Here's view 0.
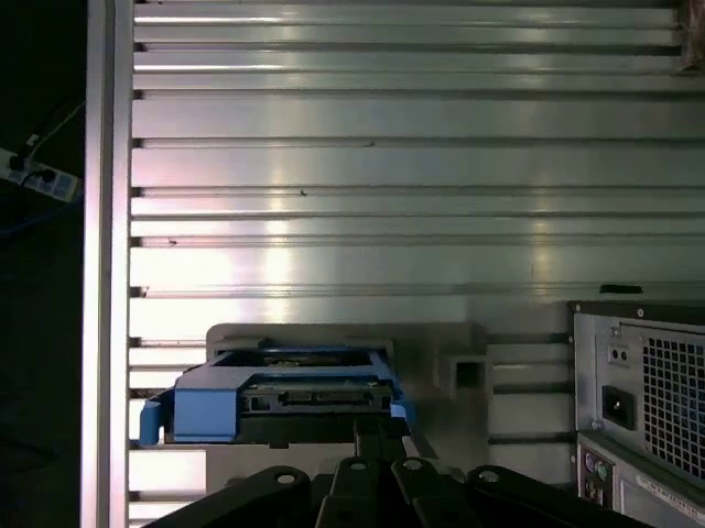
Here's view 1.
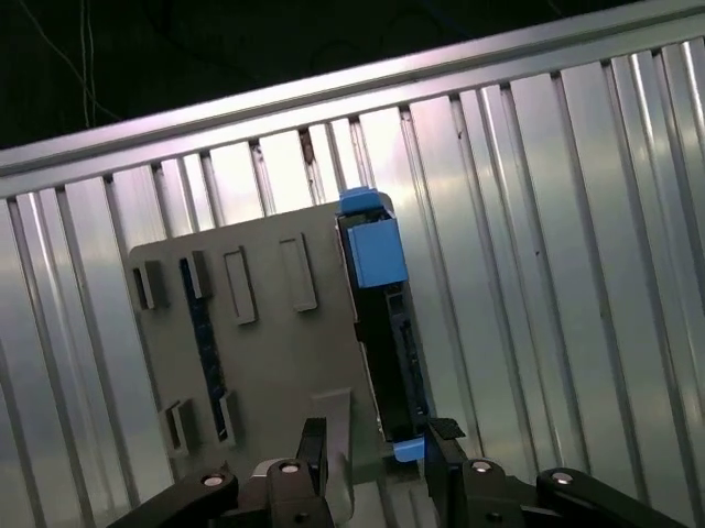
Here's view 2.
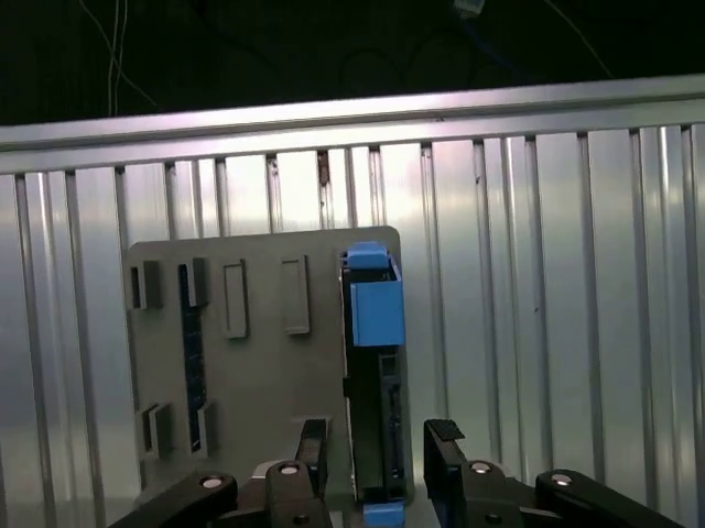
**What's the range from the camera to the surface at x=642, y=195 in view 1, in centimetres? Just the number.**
33.7

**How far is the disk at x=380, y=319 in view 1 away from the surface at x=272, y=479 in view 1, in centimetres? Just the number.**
9.0

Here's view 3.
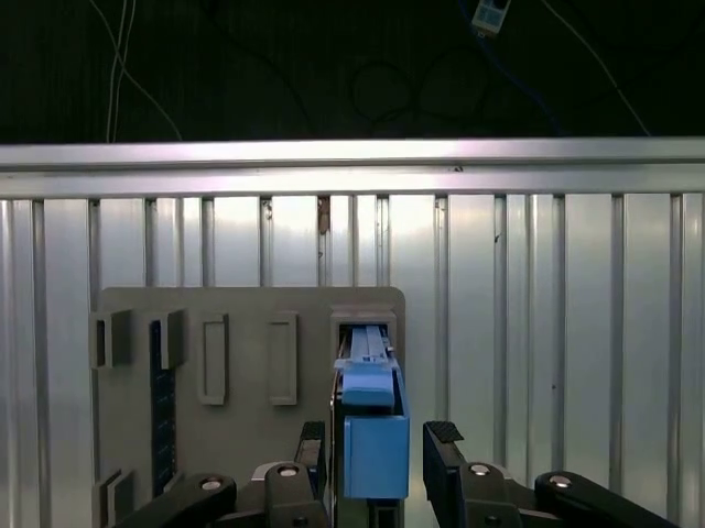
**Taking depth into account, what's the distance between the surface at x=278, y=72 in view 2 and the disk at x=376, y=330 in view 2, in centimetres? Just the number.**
113.1

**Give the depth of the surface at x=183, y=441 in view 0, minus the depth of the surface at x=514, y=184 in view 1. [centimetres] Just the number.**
-15.6

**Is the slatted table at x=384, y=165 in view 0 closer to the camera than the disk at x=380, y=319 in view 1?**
no

